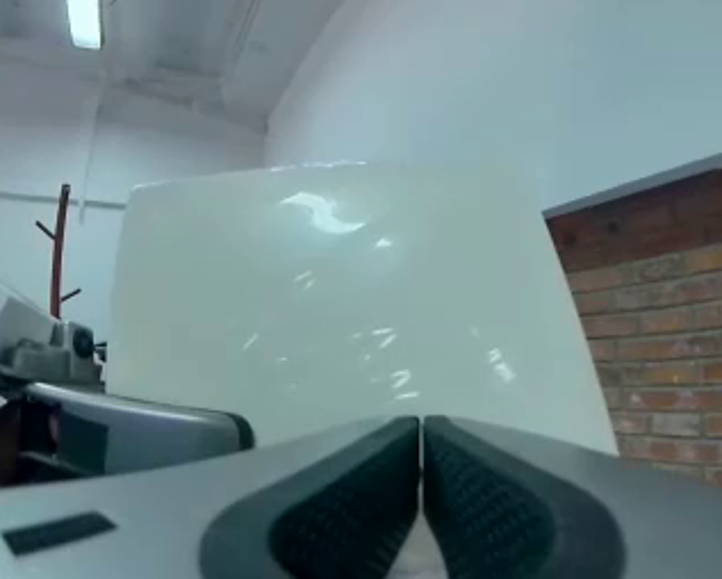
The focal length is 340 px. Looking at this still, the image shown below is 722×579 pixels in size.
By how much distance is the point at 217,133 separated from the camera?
118.18 inches

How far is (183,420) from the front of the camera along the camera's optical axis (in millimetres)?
127

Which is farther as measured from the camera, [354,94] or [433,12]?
[354,94]

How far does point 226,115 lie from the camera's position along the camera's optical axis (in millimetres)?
3018

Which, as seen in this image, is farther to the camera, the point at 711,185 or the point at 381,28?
the point at 381,28

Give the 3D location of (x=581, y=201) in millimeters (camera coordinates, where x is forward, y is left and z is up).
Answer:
(630, -476, 184)

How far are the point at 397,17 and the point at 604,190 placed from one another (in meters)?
1.248

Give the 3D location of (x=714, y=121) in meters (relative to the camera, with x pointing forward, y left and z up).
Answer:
(0.356, -0.597, 0.275)

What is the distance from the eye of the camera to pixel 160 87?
2.606m

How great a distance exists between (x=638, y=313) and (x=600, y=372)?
17.5 centimetres

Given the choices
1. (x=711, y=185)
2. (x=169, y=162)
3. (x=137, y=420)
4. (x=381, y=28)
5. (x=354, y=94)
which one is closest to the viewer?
(x=137, y=420)

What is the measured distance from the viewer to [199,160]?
9.489 ft

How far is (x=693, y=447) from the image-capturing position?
0.496m

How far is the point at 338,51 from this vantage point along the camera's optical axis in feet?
5.826

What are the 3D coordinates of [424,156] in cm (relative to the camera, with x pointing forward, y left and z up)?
(107.6, -20.7, 44.6)

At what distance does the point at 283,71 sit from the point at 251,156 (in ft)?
3.002

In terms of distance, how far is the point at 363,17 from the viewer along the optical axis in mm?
1511

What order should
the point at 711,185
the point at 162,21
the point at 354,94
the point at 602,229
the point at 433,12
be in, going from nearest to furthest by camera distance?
the point at 711,185 → the point at 602,229 → the point at 433,12 → the point at 354,94 → the point at 162,21

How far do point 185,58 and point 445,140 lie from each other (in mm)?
2561

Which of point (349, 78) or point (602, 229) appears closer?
point (602, 229)

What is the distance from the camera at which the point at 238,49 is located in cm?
223.9

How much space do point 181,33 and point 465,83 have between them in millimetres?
2390

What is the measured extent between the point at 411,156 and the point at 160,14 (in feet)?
7.479
